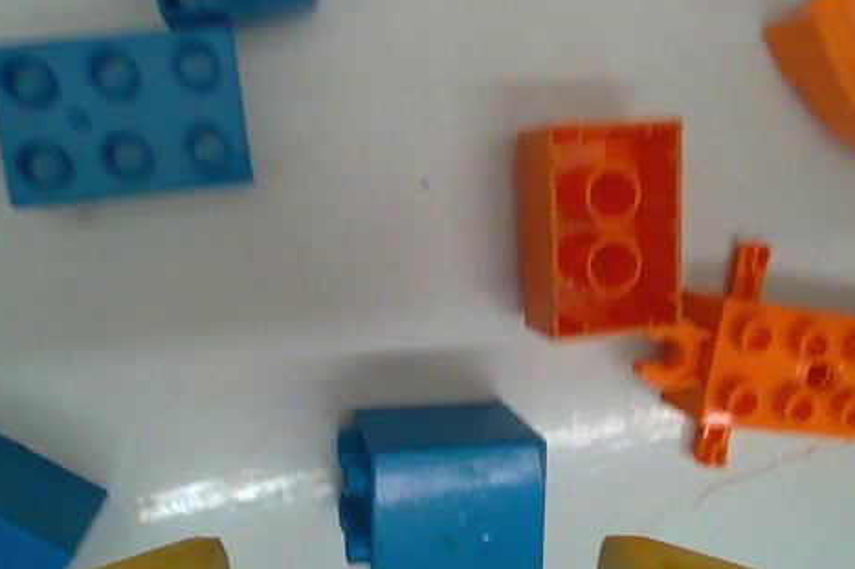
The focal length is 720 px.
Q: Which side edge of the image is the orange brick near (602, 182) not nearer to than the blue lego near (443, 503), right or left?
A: left
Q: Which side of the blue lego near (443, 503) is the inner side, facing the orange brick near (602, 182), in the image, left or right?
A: right
